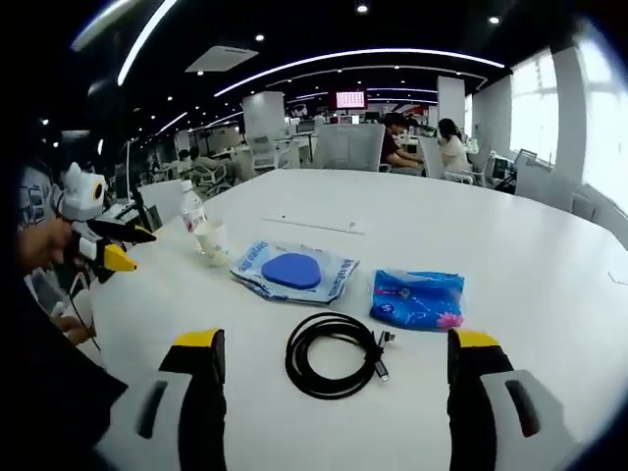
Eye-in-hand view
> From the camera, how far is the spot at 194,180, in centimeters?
349.0
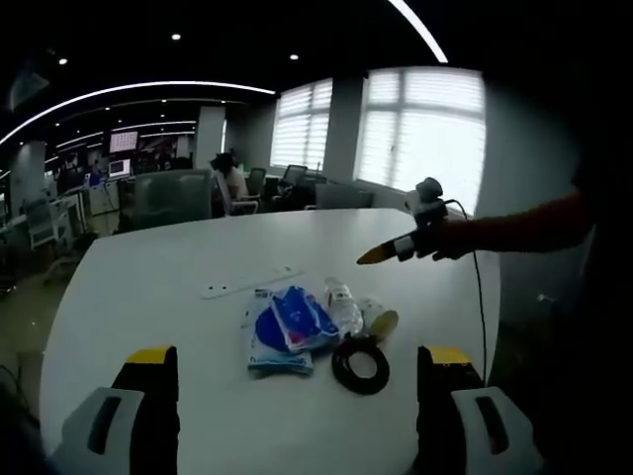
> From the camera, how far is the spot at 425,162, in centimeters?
205.2
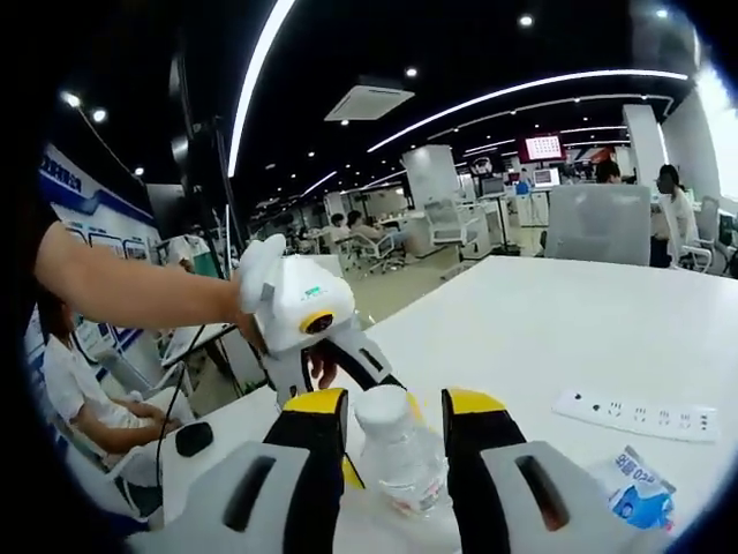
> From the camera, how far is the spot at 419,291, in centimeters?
282.7
